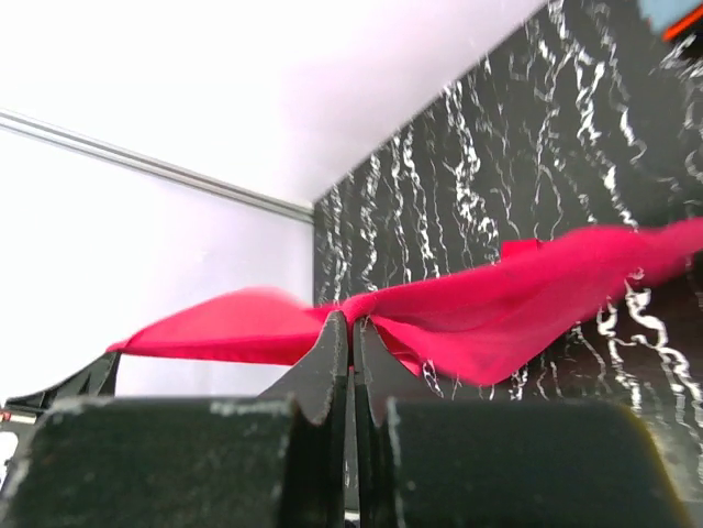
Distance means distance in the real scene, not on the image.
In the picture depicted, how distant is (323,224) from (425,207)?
379 mm

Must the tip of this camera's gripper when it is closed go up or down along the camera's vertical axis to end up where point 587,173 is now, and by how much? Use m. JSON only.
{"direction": "up", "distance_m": 0.145}

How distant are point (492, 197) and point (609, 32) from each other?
0.868 feet

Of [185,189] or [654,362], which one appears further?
[185,189]

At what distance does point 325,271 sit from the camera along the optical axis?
41.70 inches

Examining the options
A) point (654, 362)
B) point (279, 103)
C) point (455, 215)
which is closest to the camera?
point (654, 362)

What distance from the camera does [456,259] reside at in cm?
71.6

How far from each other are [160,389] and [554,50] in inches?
36.27

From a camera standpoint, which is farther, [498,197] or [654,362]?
[498,197]

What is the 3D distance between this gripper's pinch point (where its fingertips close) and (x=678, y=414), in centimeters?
44.8

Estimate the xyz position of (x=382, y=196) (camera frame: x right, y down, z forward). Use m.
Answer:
(0.058, -0.156, 0.931)

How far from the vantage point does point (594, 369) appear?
502mm

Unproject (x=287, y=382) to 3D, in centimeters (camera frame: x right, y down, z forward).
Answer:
(-1.4, 2.4, 8.9)

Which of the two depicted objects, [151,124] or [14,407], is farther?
[151,124]

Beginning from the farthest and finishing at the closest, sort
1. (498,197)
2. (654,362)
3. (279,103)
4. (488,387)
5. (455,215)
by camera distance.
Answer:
1. (279,103)
2. (455,215)
3. (498,197)
4. (488,387)
5. (654,362)

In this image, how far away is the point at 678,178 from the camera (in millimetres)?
473

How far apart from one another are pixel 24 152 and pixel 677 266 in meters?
1.10

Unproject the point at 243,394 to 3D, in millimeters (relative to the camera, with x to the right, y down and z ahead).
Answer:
(-248, 276, 946)

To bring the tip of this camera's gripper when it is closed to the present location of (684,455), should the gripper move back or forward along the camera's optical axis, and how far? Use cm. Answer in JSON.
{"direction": "forward", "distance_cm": 26.8}

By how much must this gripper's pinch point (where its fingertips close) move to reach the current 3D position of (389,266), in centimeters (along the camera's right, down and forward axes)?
(6.8, -2.3, 71.1)

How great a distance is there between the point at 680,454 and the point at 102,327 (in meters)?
0.91

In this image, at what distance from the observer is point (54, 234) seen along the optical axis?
2.720ft

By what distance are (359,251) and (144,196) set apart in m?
0.50

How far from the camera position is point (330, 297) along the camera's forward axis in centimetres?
101.7

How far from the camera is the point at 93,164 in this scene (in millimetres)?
915

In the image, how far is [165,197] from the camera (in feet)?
3.25

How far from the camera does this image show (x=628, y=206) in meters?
0.51
